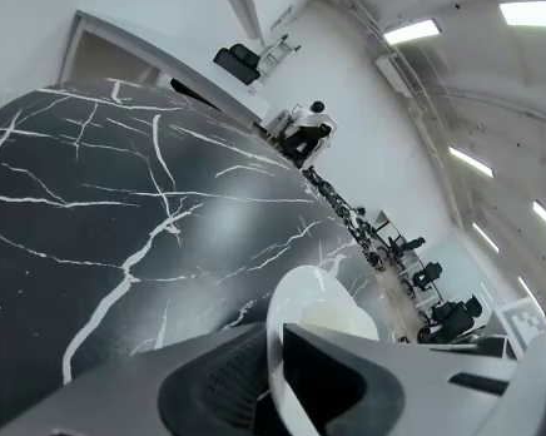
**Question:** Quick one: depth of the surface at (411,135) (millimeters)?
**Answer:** That's 3940 mm.

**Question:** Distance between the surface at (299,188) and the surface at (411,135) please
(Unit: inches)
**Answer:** Somewhere around 205.2 in.

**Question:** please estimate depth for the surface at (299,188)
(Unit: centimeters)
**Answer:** The surface at (299,188) sits about 52.3 cm away.

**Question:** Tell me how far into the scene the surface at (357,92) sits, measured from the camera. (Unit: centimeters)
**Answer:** 357.8 cm from the camera.

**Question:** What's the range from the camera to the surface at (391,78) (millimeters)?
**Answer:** 3089 mm, roughly.

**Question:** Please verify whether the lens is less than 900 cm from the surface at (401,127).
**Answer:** Yes

